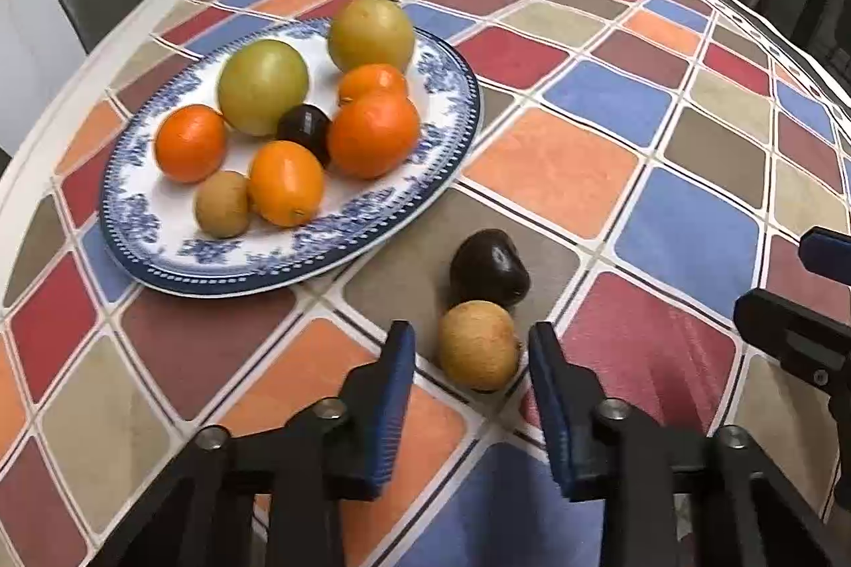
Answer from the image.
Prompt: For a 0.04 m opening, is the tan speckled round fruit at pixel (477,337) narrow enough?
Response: Yes

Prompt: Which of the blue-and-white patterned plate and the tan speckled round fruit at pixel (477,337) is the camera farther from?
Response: The blue-and-white patterned plate

